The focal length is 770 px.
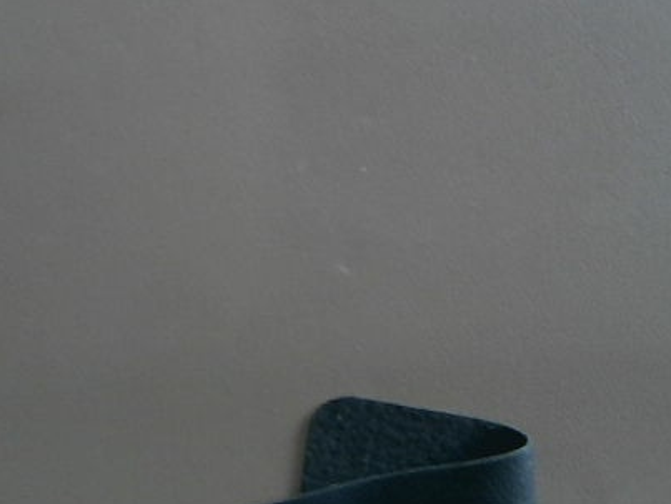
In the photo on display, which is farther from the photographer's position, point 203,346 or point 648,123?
point 203,346

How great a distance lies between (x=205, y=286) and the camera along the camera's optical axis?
0.701 ft

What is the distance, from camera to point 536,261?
0.20 meters

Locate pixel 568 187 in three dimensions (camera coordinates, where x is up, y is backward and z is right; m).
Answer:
(0.017, -0.196, 0.060)

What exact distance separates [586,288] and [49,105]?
0.15 meters

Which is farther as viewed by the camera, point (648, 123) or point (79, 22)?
point (79, 22)

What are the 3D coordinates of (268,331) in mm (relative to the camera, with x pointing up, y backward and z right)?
(-22, -212, -18)

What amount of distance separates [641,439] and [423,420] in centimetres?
5.5

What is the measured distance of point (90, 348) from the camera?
0.723ft

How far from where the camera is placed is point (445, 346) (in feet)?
0.67

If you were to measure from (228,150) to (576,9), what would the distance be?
0.324ft

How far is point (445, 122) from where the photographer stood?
0.655 feet

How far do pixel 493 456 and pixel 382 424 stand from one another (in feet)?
0.10

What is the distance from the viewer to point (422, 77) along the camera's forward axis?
200 millimetres

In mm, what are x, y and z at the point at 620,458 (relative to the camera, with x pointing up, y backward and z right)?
(-52, -199, 72)

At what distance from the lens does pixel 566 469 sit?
201 mm

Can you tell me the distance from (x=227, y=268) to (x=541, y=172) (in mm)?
88

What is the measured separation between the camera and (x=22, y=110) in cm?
21.8

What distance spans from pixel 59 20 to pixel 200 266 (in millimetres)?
81

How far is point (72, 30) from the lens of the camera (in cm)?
21.3
